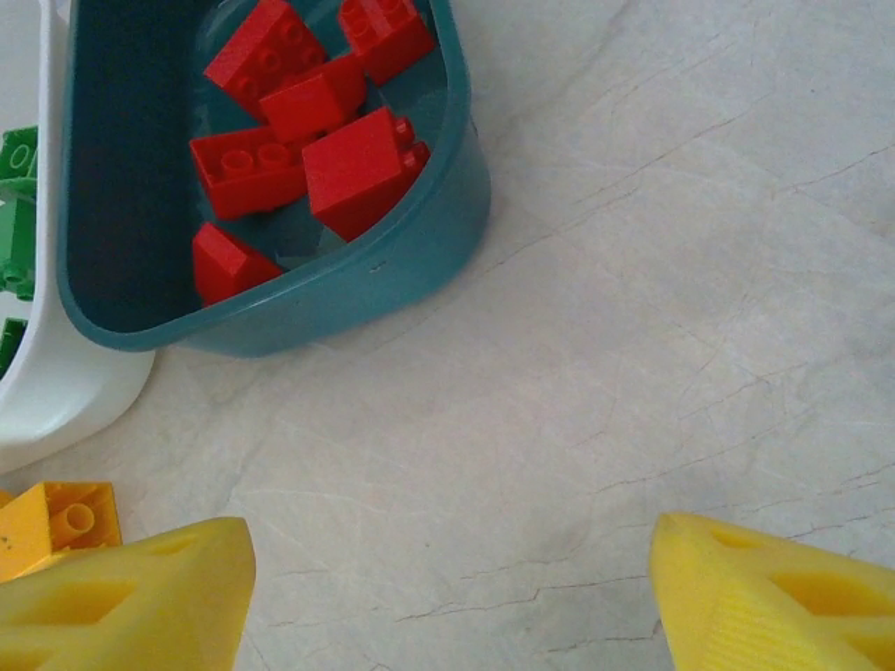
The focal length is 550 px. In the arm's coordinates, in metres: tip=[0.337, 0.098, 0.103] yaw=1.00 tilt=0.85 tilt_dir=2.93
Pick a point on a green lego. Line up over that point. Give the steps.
Green lego: at (23, 264)
Spot straight below the gripper: (556, 533)
Gap right in the image ≈ -0.256 m
Gap up in the image ≈ 0.129 m
Image right, in the arm's axes = (cos(yaw), sin(yaw)) = (cos(1.00), sin(1.00)) = (0.540, 0.841)
Image up, in the arm's axes = (-sin(yaw), cos(yaw)) = (-0.841, 0.540)
Move = gap right * image right + gap up * image up = -0.256 * (0.540, 0.841) + 0.129 * (-0.841, 0.540) = (-0.247, -0.146) m
New position = tip + move = (0.337, 0.098) + (-0.247, -0.146) = (0.090, -0.048) m
Distance to move = sqrt((-0.247)^2 + (-0.146)^2) = 0.287 m
Lined up before moving (within 0.02 m)? 0.287 >= 0.02, so no
